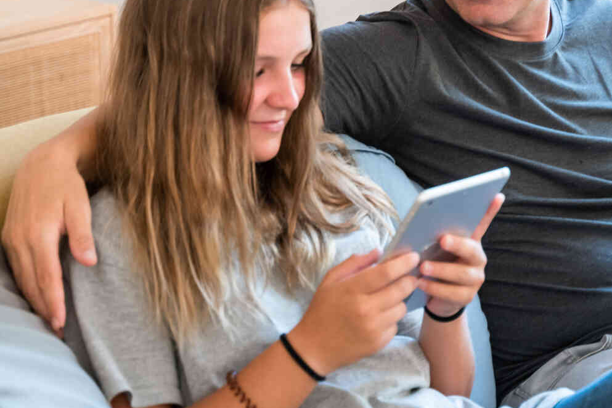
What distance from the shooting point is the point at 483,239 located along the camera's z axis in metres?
1.58

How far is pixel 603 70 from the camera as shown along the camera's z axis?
1.72 metres

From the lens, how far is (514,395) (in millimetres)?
1537

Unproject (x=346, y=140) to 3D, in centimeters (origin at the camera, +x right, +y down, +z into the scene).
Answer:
(5, -9, 154)

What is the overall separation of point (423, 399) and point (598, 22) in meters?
0.81

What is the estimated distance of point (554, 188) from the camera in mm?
1613

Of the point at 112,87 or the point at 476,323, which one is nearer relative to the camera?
the point at 112,87

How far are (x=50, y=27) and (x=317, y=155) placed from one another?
1.18 meters

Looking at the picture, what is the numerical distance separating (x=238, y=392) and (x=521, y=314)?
1.91 ft

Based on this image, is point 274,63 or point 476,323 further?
point 476,323

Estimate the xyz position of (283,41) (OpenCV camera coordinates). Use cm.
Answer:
(-2, -17, 122)

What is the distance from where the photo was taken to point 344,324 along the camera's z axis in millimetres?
1096

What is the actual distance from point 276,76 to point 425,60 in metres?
0.44

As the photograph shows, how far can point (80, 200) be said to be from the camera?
1.17 metres

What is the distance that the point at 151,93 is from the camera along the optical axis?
1.21m

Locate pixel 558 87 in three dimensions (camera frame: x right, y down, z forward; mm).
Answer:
(374, -172, 1671)

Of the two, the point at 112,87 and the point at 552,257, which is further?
the point at 552,257

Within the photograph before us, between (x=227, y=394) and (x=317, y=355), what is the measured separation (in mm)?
92

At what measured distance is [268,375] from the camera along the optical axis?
3.63ft

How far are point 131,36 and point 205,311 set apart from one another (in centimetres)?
30

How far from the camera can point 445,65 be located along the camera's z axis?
1.64m
